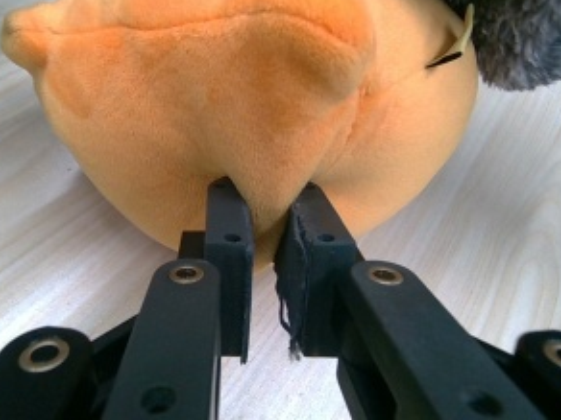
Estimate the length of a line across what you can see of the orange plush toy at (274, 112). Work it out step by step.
Physical size ≈ 12.2 cm
Opposite edges: (47, 112), (469, 112)
Size in pixels = 469 − 47 = 422 px
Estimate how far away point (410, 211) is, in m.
0.204
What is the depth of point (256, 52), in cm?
8.3
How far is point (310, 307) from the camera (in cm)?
8.0
